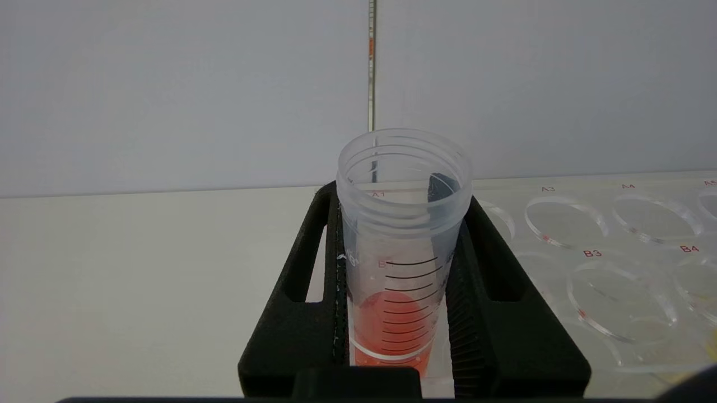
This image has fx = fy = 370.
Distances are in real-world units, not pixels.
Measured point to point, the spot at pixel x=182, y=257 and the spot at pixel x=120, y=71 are 11.6 centimetres apart.
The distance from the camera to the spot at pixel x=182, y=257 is 22.1 centimetres.
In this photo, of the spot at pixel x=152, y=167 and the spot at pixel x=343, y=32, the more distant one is the spot at pixel x=152, y=167.
